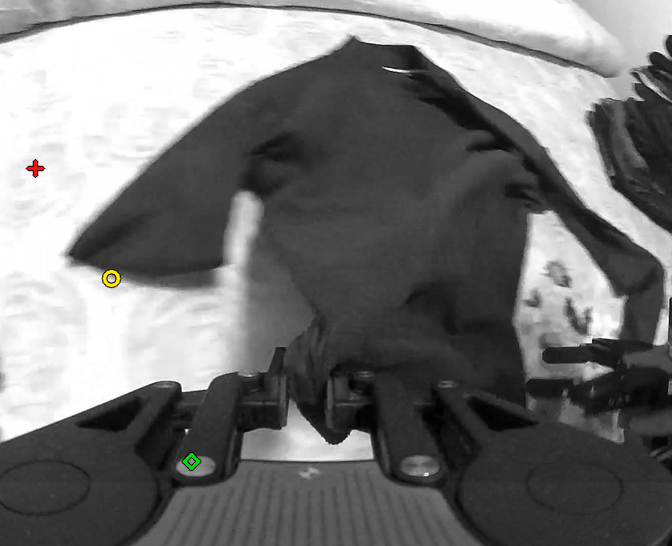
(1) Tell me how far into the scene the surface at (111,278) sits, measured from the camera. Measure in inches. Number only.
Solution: 10.2
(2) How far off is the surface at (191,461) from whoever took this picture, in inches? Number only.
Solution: 2.4
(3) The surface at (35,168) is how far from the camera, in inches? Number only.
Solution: 10.2
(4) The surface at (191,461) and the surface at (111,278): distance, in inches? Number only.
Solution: 9.8
